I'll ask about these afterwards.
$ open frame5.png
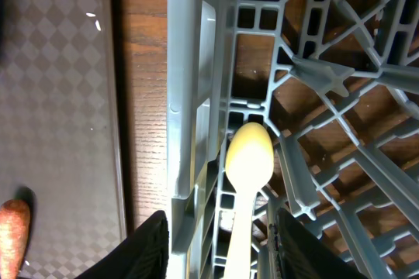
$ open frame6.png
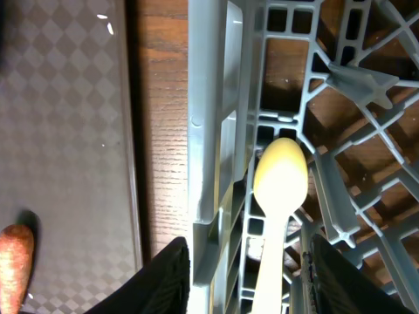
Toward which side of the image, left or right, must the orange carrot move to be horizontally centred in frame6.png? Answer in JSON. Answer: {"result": "right"}
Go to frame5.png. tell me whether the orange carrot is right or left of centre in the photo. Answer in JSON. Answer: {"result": "left"}
